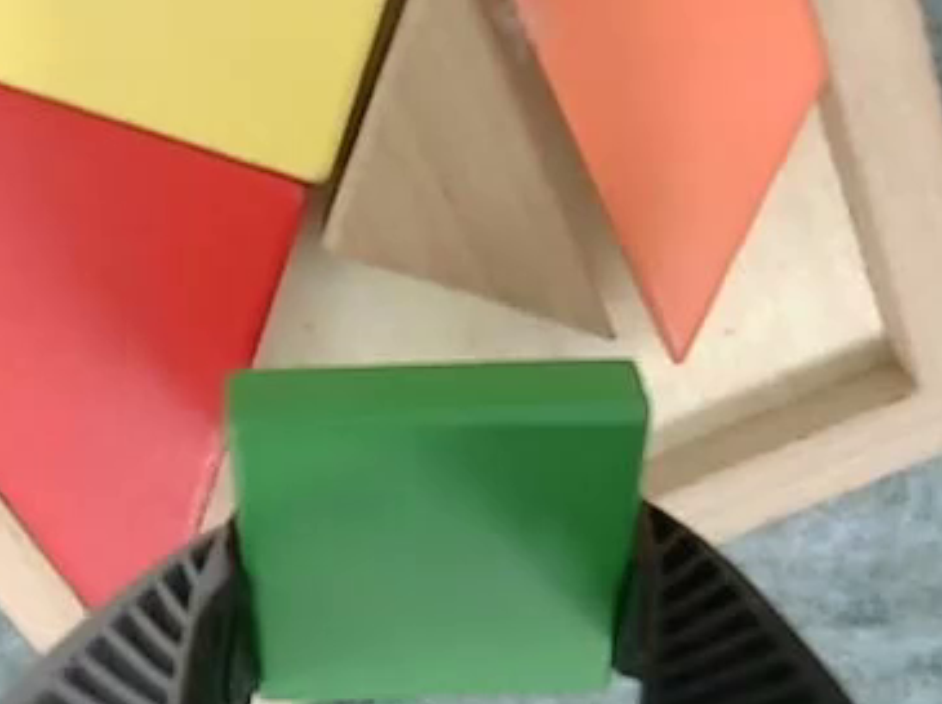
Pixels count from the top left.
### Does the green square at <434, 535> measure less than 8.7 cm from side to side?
yep

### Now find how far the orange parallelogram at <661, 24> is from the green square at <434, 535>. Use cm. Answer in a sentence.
The actual distance between the green square at <434, 535> and the orange parallelogram at <661, 24> is close to 5.3 cm.

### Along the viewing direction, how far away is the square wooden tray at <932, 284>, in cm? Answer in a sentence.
Relative to the camera, the square wooden tray at <932, 284> sits at a depth of 12.8 cm.

